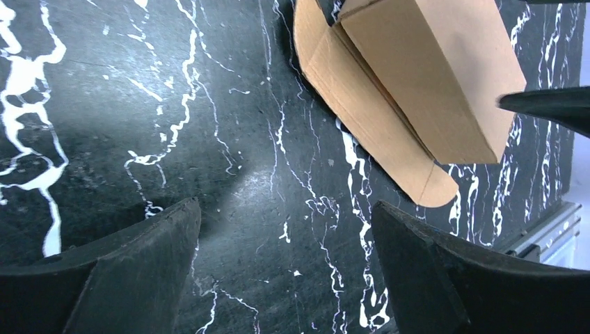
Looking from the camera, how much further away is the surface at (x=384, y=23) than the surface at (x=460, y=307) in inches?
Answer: approximately 4.6 in
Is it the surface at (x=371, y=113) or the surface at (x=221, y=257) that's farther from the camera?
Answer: the surface at (x=371, y=113)
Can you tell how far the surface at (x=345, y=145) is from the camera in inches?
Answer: approximately 9.3 in
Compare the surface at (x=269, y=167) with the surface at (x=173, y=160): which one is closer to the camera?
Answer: the surface at (x=173, y=160)
